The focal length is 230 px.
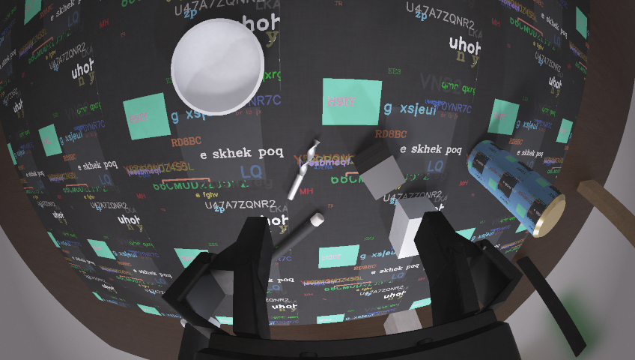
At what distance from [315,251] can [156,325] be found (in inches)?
108.78

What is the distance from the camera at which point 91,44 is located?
5.34 inches

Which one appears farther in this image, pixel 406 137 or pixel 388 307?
pixel 388 307

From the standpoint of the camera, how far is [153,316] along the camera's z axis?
66.18 inches

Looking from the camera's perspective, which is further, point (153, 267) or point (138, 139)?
point (153, 267)

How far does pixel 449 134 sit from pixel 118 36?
377 millimetres

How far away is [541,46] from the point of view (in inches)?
6.91

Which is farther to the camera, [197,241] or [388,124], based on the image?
[197,241]

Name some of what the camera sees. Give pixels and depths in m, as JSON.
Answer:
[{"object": "marker", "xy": [297, 236], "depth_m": 0.275}, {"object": "block", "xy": [408, 224], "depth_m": 0.247}, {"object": "cube", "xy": [378, 169], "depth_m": 0.210}, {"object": "can", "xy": [517, 187], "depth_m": 0.173}, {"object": "bowl", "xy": [217, 67], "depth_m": 0.177}]

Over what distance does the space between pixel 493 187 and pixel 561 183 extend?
2354 mm

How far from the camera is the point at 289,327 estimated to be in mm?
1803

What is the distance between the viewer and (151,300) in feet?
1.197

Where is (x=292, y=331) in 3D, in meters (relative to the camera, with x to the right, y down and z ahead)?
(-0.234, 1.405, 1.855)

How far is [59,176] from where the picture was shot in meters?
0.202

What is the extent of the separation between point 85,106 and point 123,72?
3.11 inches

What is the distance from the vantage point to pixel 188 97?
0.171m

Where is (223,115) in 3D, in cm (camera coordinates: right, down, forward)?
(-8.9, -6.1, 20.4)

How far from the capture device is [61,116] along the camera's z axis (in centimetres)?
16.3
